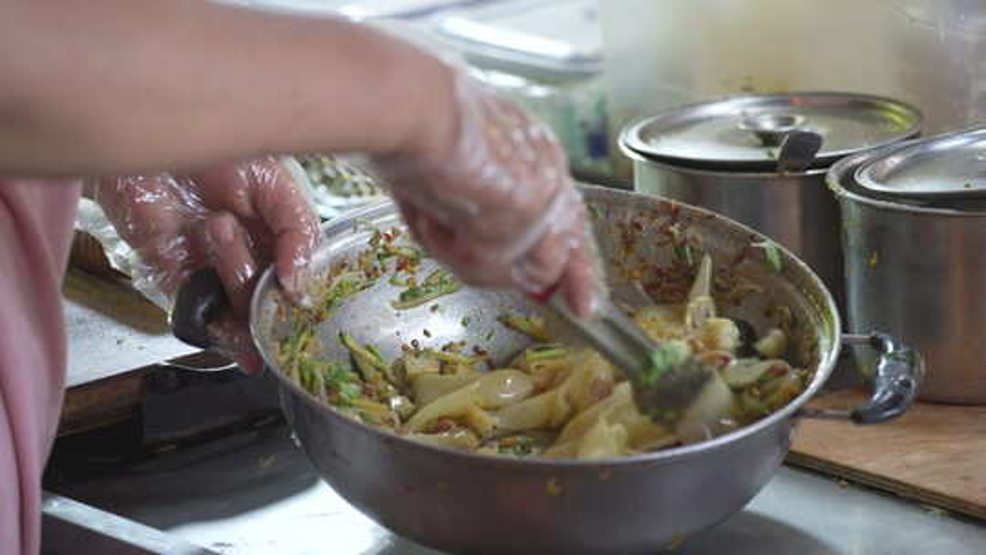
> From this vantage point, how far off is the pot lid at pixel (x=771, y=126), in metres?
Roughly 1.49 m.
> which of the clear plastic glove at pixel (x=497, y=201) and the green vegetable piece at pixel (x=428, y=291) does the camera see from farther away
The green vegetable piece is the more distant one.
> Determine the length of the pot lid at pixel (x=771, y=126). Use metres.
I'd put the pot lid at pixel (x=771, y=126) at 0.22 m.
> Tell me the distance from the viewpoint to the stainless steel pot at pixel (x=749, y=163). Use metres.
Looks like 1.44 m.
